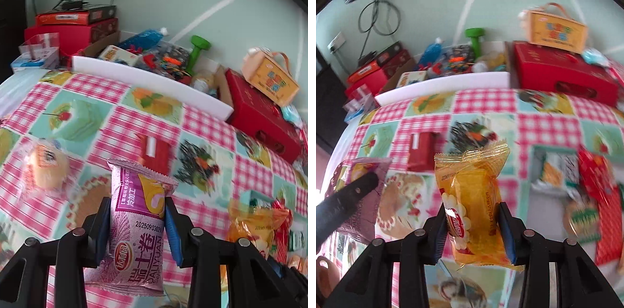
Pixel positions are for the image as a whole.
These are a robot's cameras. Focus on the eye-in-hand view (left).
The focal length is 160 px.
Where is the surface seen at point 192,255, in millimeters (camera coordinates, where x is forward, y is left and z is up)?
(66, -20, -48)

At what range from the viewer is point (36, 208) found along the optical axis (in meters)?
0.162

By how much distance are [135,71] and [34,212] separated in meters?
0.329

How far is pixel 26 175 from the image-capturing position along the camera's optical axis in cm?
13.5

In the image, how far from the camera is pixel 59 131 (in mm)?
229

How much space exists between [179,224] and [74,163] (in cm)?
18.1

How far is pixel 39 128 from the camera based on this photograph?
220mm

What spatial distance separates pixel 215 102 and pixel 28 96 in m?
0.403

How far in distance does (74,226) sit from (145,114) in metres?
0.217

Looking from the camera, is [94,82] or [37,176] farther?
[94,82]

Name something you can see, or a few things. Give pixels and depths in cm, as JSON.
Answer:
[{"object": "red box", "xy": [260, 118], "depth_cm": 38.7}, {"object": "purple snack packet", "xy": [136, 227], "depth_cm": 8.9}, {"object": "tablecloth", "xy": [88, 115], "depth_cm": 25.7}]

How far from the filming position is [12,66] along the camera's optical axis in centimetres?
31.3

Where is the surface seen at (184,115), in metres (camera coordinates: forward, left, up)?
(0.312, -0.060, 0.077)

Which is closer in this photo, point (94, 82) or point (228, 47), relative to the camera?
point (94, 82)

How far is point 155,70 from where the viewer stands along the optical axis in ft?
1.428

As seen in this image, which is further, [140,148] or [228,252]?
[140,148]

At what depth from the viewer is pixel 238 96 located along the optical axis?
0.400m

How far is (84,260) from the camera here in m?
0.060
